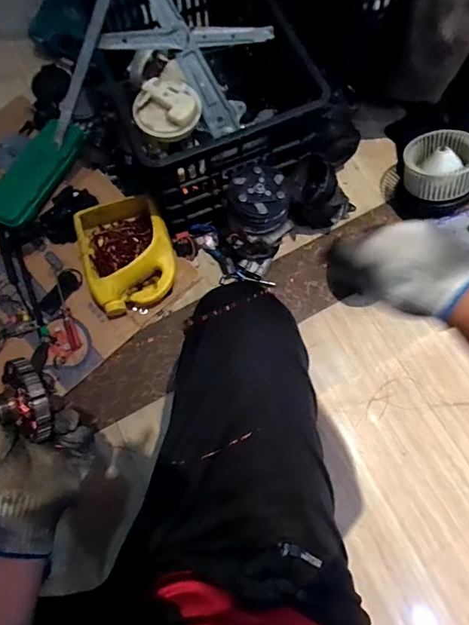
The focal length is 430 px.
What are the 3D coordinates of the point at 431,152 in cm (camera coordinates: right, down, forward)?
(40.9, -33.1, 90.1)

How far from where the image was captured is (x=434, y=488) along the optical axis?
799 millimetres

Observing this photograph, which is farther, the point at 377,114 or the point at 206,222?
the point at 377,114

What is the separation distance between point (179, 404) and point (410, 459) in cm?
55.1

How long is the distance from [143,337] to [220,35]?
1.986ft

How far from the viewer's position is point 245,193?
781 millimetres

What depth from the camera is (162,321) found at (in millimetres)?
907

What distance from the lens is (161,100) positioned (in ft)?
2.552

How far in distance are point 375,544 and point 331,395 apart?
0.893 ft

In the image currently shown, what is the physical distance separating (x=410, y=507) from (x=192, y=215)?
708mm

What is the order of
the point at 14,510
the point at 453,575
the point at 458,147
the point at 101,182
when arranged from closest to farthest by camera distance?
the point at 14,510
the point at 453,575
the point at 458,147
the point at 101,182

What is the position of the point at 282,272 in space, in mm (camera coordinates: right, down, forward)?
(105, -87, 945)

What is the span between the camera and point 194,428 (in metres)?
0.440

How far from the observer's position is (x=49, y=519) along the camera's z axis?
0.379 m

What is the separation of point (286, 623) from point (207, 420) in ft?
0.650

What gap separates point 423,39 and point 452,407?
67.5cm

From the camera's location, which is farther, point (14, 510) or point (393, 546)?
point (393, 546)

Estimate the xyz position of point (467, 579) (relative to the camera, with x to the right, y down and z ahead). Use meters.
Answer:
(0.400, 0.459, 0.736)

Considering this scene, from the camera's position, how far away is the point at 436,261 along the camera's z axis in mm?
365

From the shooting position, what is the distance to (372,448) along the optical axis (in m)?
0.823

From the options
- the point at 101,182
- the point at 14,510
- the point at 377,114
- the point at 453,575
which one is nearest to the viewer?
the point at 14,510

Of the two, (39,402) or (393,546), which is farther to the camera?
(393,546)

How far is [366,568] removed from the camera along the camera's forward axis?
758 millimetres
